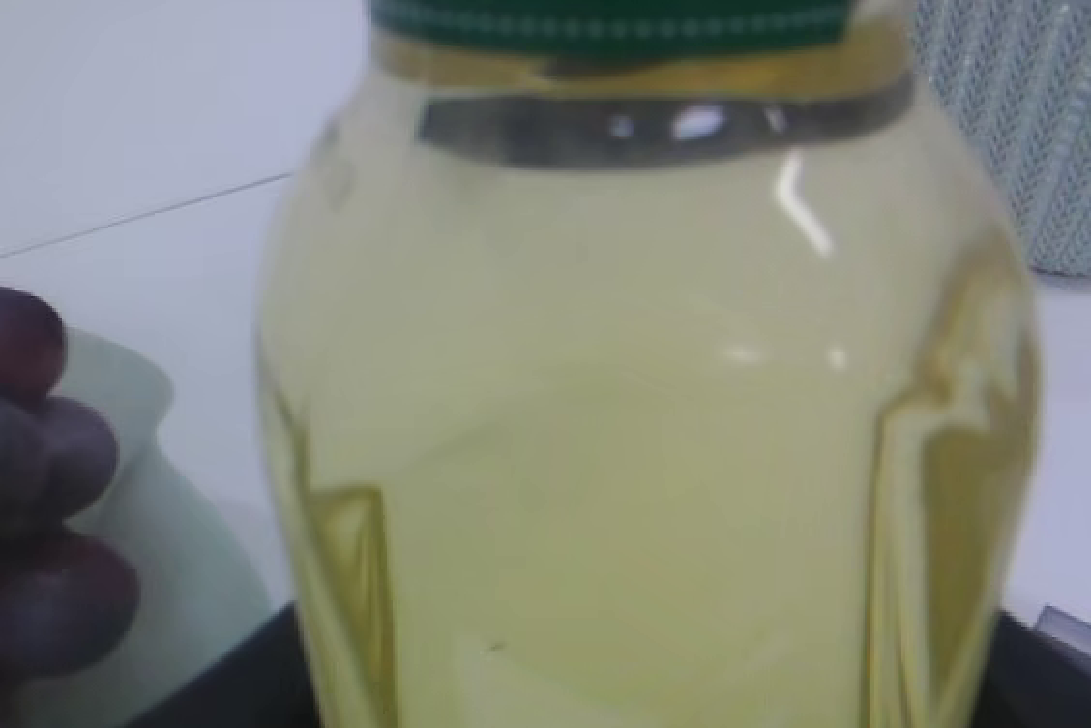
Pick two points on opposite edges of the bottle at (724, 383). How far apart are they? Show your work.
True size ≈ 21.5 cm
Opposite edges: (260, 383), (1035, 383)
Size in pixels = 1035 − 260 = 775 px
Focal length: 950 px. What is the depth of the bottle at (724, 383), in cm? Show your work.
Depth = focal length × true size / size in pixels = 950 × 21.5 / 775 = 26.4 cm
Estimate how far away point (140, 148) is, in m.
0.352
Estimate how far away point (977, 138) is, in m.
0.286
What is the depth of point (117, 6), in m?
0.452
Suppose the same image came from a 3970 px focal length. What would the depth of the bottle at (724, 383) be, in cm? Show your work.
Depth = focal length × true size / size in pixels = 3970 × 21.5 / 775 = 110.1 cm
